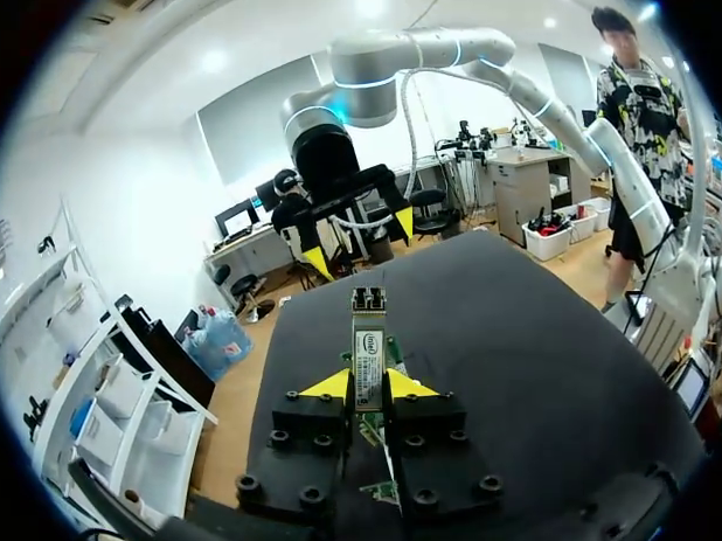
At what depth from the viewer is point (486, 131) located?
1.732 metres

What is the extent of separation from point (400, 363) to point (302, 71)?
10.622 ft

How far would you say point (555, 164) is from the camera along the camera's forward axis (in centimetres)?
164.4

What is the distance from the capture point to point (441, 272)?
1.922 feet

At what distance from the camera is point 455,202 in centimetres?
263.2

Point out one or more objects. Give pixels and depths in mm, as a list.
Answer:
- optical module [368,344]: 107 mm

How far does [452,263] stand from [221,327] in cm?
180.9

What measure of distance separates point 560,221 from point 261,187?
120.00 inches

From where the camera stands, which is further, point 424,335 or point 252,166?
point 252,166

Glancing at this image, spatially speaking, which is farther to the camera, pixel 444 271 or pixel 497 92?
pixel 497 92

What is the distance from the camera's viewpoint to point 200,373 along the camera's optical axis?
150.0 centimetres

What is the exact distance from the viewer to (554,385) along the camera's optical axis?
0.794 ft

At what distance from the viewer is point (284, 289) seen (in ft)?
8.943

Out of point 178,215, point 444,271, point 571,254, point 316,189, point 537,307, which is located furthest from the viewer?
point 178,215

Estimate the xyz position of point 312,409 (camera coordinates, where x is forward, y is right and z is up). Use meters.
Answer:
(0.074, -0.017, -0.048)

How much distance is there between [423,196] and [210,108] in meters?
2.906

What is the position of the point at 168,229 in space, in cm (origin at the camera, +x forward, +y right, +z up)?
(193.6, -197.8, 43.8)

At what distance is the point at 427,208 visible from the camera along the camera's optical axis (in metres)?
2.516
